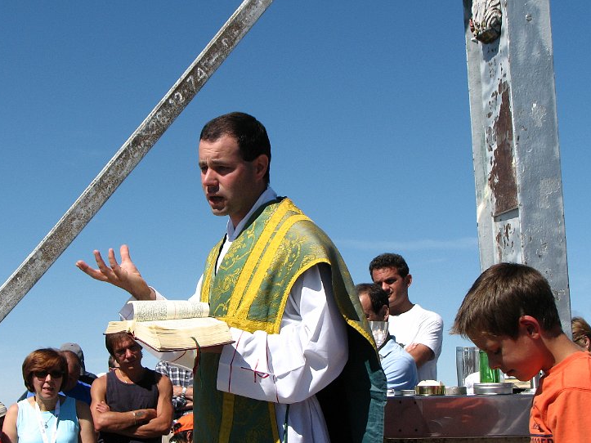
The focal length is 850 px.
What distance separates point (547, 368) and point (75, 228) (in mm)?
1995

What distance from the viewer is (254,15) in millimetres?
3946

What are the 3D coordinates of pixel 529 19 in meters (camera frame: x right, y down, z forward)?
(1.24, -1.08, 4.51)

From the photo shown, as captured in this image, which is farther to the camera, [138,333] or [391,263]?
[391,263]

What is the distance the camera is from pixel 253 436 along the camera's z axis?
11.1ft

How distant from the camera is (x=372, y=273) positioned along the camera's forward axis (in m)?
6.58

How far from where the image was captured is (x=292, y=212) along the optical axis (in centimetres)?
376

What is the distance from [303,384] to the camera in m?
3.28

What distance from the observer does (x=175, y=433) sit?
24.2 feet

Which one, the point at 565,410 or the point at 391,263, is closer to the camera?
the point at 565,410

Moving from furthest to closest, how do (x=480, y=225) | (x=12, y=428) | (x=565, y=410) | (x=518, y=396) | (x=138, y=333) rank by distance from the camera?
(x=12, y=428) → (x=480, y=225) → (x=518, y=396) → (x=138, y=333) → (x=565, y=410)

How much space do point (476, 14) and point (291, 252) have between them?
2.19 metres

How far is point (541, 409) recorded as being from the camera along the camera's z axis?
2552 millimetres

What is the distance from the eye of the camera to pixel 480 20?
4.76 metres

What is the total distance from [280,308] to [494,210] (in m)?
1.80

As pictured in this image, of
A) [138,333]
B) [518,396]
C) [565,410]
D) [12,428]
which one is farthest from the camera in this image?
[12,428]

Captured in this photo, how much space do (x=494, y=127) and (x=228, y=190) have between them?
178cm

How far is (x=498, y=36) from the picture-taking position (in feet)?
15.4

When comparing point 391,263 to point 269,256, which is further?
point 391,263

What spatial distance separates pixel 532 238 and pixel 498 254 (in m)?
0.43

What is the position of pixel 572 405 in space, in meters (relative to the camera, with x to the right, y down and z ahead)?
(0.78, 0.52, 2.40)

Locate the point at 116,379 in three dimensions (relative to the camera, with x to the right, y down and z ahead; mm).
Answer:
(-1439, 1271, 6842)

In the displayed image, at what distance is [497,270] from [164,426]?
444 cm
